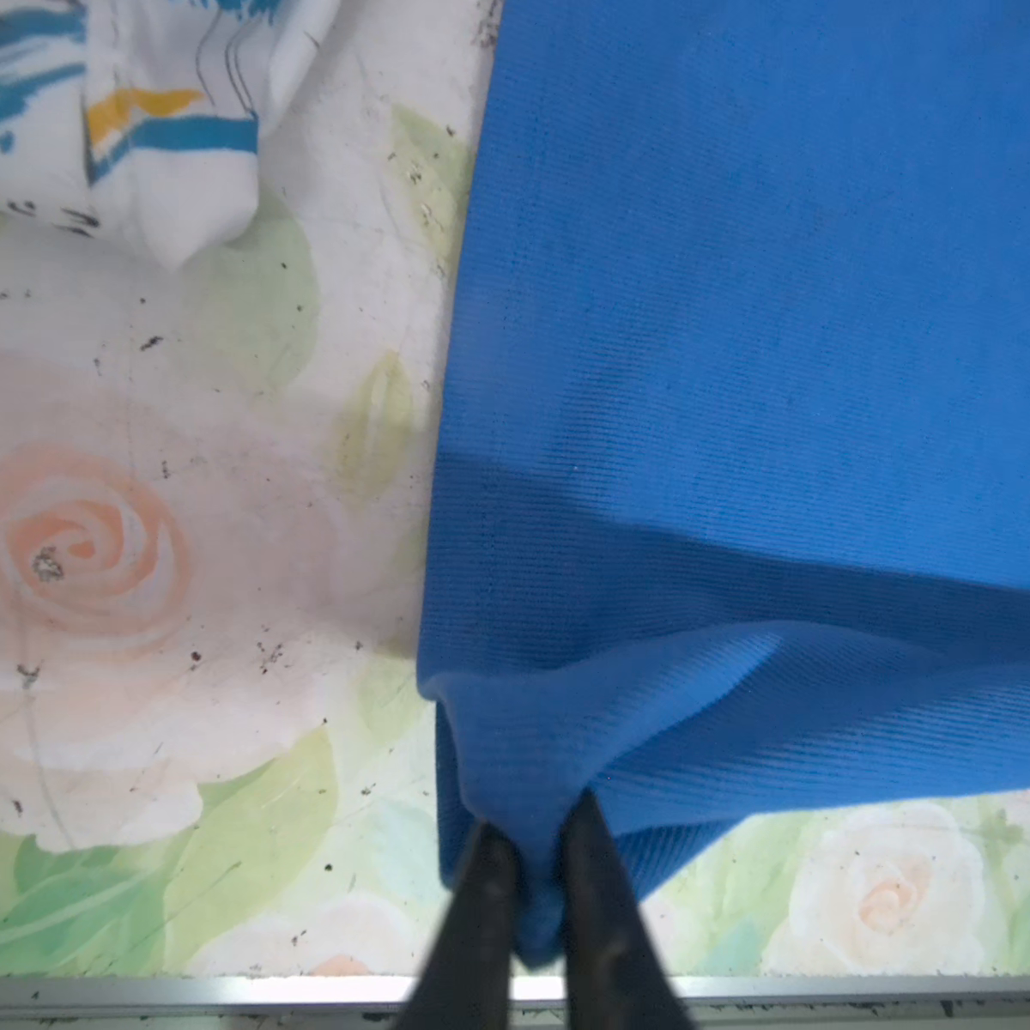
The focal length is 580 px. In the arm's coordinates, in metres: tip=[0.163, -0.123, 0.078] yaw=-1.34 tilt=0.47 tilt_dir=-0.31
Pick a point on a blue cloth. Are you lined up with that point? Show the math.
Blue cloth: at (909, 495)
Where the gripper would land: (538, 831)
Offset right in the picture ≈ 0.126 m
Offset up in the picture ≈ 0.045 m
Picture right, in the arm's axes = (cos(yaw), sin(yaw)) = (cos(-1.34), sin(-1.34)) = (0.229, -0.973)
Picture up, in the arm's axes = (-sin(yaw), cos(yaw)) = (0.973, 0.229)
Move = offset right × picture right + offset up × picture up = 0.126 × (0.229, -0.973) + 0.045 × (0.973, 0.229) = (0.073, -0.112) m
New position = tip + move = (0.163, -0.123) + (0.073, -0.112) = (0.236, -0.235) m
Distance to move = √(0.073² + (-0.112)²) = 0.134 m
Lined up (within 0.02 m)? 0.134 ≥ 0.02, so no
